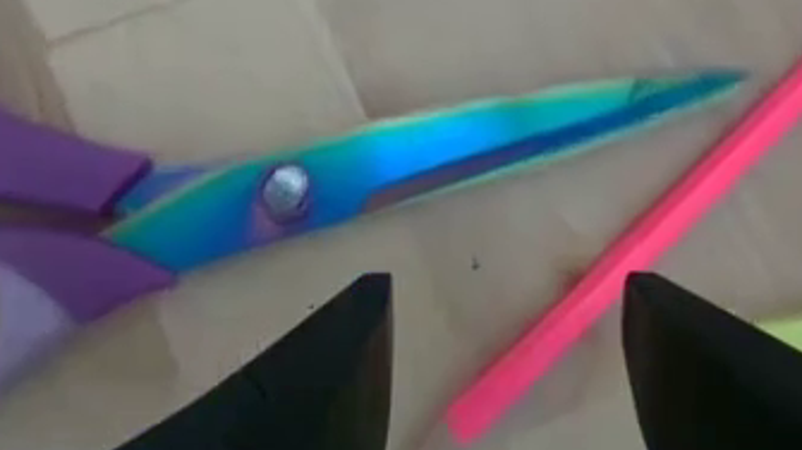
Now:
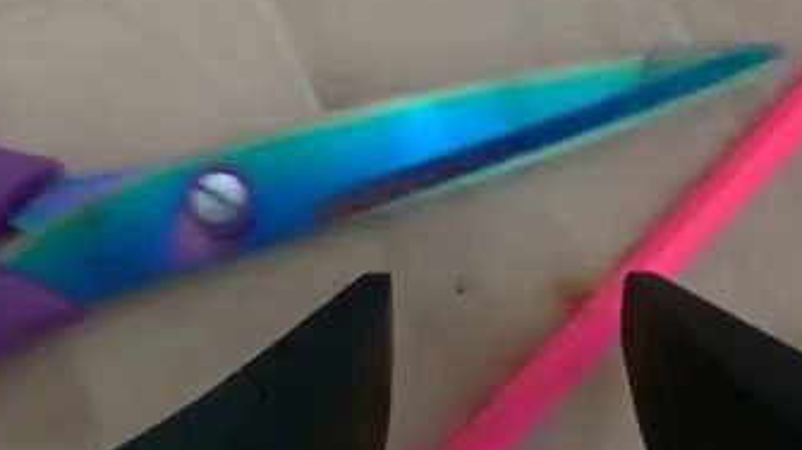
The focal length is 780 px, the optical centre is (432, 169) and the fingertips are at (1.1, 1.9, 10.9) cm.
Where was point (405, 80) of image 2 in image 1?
[436, 92]
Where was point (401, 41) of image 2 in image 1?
[432, 58]
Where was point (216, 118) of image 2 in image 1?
[277, 120]
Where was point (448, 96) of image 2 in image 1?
[471, 109]
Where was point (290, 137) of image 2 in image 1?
[339, 141]
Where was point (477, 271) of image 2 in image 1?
[489, 251]
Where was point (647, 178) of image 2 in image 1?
[634, 177]
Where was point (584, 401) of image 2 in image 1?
[578, 360]
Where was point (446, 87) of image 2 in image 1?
[469, 101]
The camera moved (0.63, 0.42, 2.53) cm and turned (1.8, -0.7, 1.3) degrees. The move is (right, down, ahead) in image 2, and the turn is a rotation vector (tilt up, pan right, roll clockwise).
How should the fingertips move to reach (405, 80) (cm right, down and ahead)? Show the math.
Match in image 1: (436, 92)
Lens distortion: small
Without the rotation = (436, 92) rotated by (-1.8, 0.7, -1.3) degrees = (444, 116)
Shift in x = 444 − 405 = 39 px
Pixels from centre = 444 − 432 = 12 px
Depth = (focal length × move right − pixels from centre × move ahead) ÷ shift = (780 × 0.63 − 12 × 2.53) ÷ 39 = (491.4 − 30.36) ÷ 39 = 461.04 ÷ 39 = 11.8 cm
Right of the camera = (x − centre x) × depth ÷ focal length = (405 − 432) × 11.8 ÷ 780 = -0.4 cm
Down from the camera = (y − centre y) × depth ÷ focal length = (80 − 169) × 11.8 ÷ 780 = -1.3 cm
Offset = (right, down, depth) − fingertips = (-0.4, -1.3, 11.8) − (1.1, 1.9, 10.9) = (-1.5, -3.2, 0.9) cm
Is that point where the fingertips would close? no
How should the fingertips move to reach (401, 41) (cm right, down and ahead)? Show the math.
Match in image 1: (432, 58)
Lens distortion: small
Without the rotation = (432, 58) rotated by (-1.8, 0.7, -1.3) degrees = (439, 83)
Shift in y = 83 − 41 = 42 px
Pixels from centre = 83 − 169 = -86 px
Depth = (focal length × move down − pixels from centre × move ahead) ÷ shift = (780 × 0.42 − (-86) × 2.53) ÷ 42 = (327.6 − (-217.58)) ÷ 42 = 545.18 ÷ 42 = 13.0 cm
Right of the camera = (x − centre x) × depth ÷ focal length = (401 − 432) × 13.0 ÷ 780 = -0.5 cm
Down from the camera = (y − centre y) × depth ÷ focal length = (41 − 169) × 13.0 ÷ 780 = -2.1 cm
Offset = (right, down, depth) − fingertips = (-0.5, -2.1, 13.0) − (1.1, 1.9, 10.9) = (-1.6, -4.0, 2.1) cm
Is that point where the fingertips would close? no
